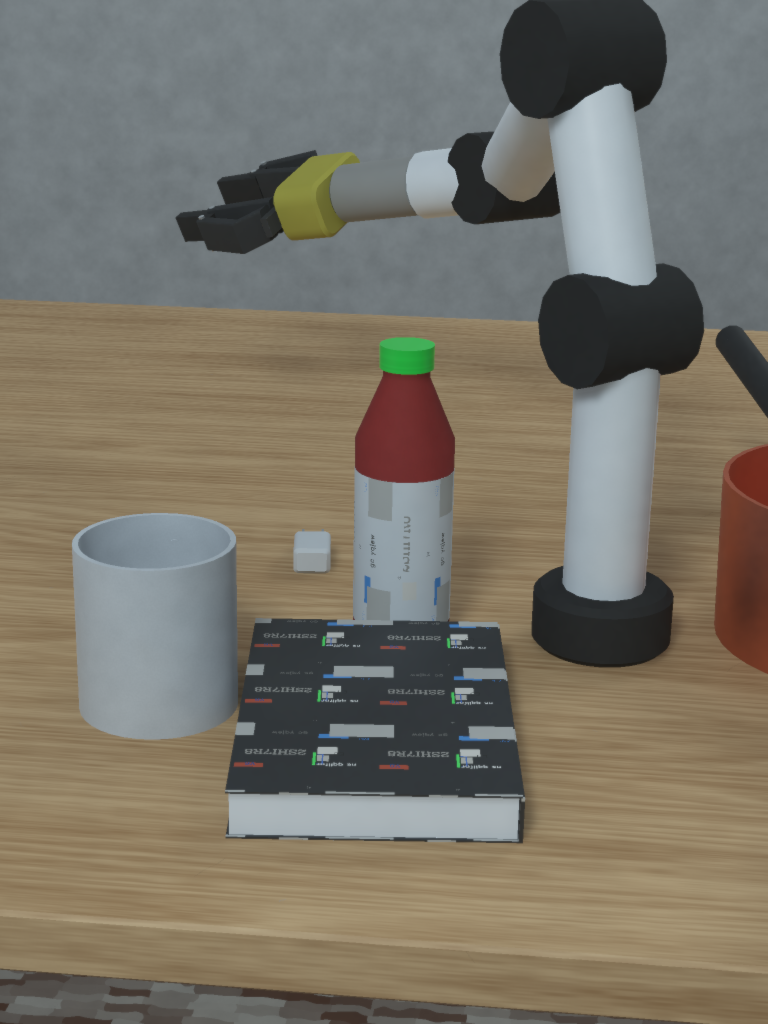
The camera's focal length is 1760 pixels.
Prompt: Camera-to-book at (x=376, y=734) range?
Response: The depth is 847 millimetres.

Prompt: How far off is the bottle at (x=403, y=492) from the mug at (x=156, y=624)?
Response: The distance is about 164 millimetres.

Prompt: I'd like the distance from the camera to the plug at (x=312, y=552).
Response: The camera is 1099 millimetres from the plug at (x=312, y=552).

